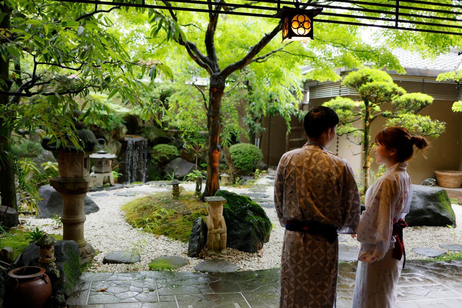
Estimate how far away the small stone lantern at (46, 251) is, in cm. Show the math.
Edge pixels: (45, 233), (45, 265)
Actual size ≈ 36.2 cm
Size in the image = 265 − 233 = 32 px
Focal length ≈ 350 px
Distance from the camera = focal length × actual size / size in the image = 350 × 36.2 / 32 = 395.9 cm
